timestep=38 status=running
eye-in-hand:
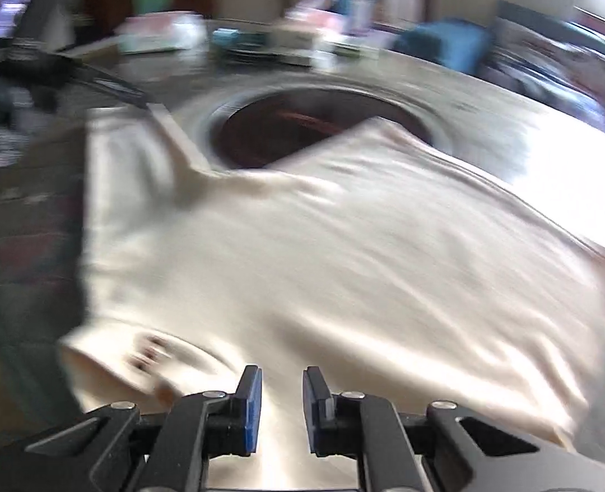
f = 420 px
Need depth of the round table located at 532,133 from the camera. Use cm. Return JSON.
{"value_cm": 45.2}
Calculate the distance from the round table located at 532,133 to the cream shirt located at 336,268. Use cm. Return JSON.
{"value_cm": 36.8}
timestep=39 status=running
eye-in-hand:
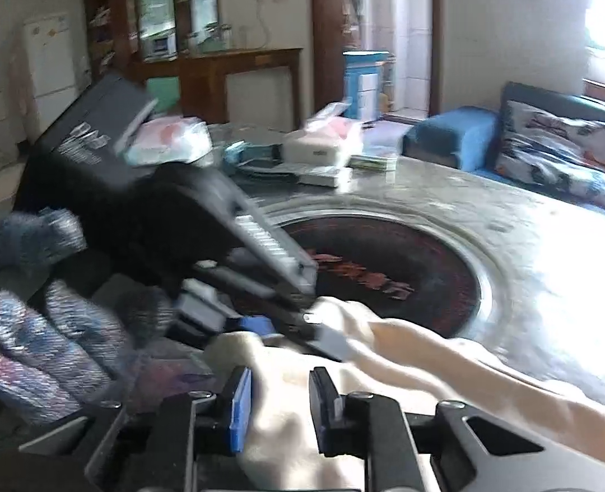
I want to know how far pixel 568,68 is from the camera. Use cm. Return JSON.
{"value_cm": 161.4}
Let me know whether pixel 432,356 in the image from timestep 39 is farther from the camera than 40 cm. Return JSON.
{"value": false}
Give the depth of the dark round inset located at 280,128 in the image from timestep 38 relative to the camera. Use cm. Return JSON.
{"value_cm": 41.2}
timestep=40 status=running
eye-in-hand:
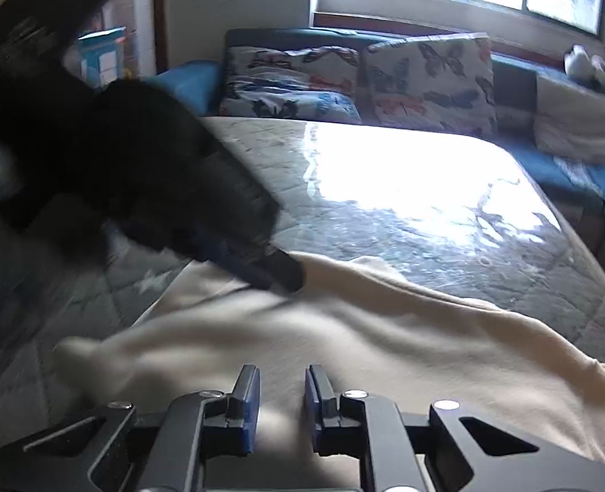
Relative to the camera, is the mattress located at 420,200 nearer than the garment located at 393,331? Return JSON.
{"value": false}
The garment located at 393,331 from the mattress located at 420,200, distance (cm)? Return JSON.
{"value_cm": 21.7}
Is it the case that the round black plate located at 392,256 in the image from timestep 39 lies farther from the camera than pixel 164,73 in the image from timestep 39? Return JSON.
{"value": false}
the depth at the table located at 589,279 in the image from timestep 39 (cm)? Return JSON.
{"value_cm": 35.7}
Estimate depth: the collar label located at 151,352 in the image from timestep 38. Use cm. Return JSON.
{"value_cm": 19.2}
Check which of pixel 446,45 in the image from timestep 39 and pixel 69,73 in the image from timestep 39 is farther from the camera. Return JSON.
{"value": "pixel 69,73 in the image from timestep 39"}
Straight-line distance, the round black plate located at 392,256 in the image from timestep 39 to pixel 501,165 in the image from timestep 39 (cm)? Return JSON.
{"value_cm": 143.9}
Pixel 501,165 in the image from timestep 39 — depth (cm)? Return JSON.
{"value_cm": 157.5}
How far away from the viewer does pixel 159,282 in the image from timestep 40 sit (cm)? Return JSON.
{"value_cm": 25.5}
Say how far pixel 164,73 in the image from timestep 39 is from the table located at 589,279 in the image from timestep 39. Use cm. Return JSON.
{"value_cm": 247.1}
